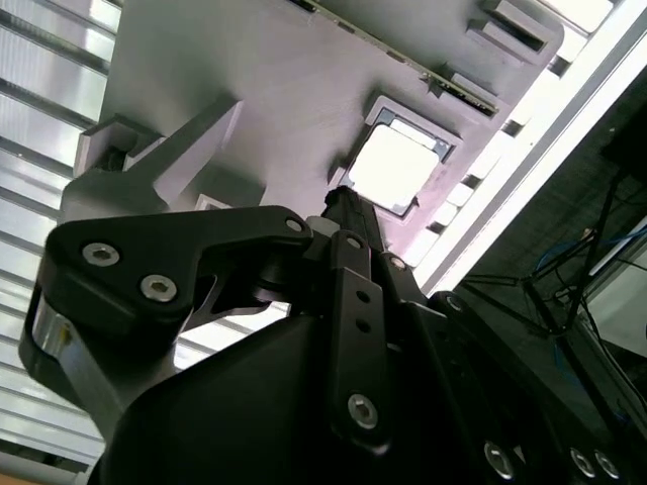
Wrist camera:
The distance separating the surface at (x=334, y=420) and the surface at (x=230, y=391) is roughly 1.8 cm.
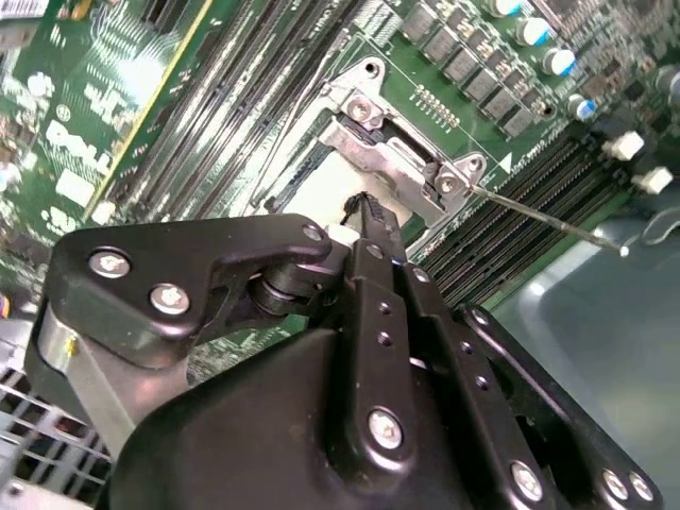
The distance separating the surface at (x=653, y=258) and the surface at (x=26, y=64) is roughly 25.0 cm.
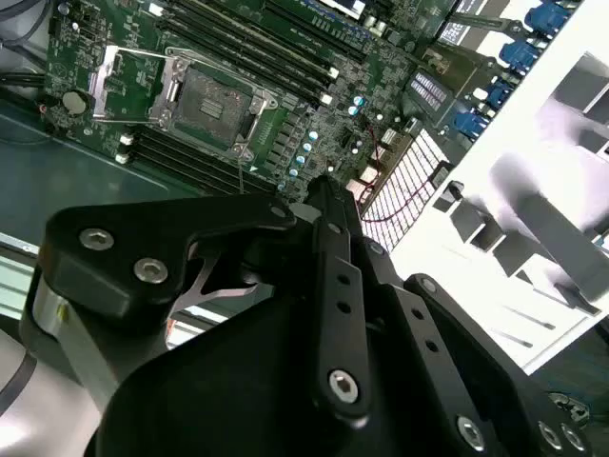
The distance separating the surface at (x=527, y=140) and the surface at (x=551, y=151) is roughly 2.8 cm.
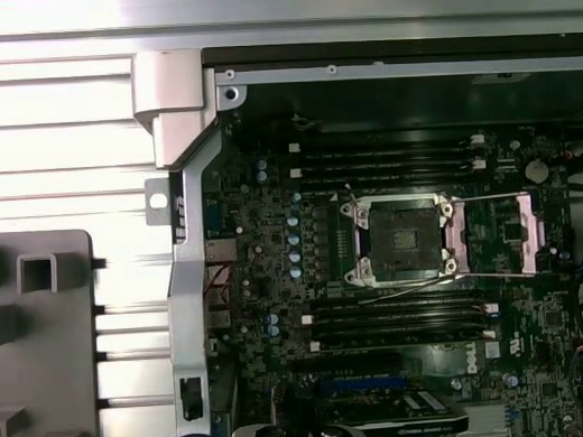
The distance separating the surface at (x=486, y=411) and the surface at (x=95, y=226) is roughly 35.9 cm.
